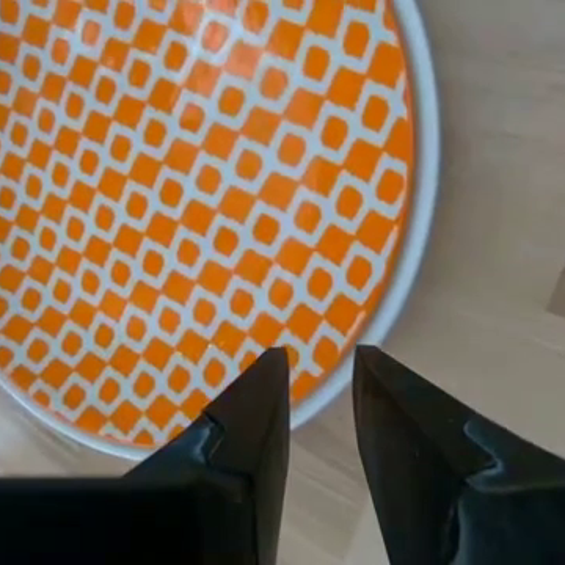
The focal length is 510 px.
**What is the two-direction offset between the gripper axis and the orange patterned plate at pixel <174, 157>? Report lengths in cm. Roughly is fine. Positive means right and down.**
-5, -3

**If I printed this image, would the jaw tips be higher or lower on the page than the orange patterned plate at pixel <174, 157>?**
lower

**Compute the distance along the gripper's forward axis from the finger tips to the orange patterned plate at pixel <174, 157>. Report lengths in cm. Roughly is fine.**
9

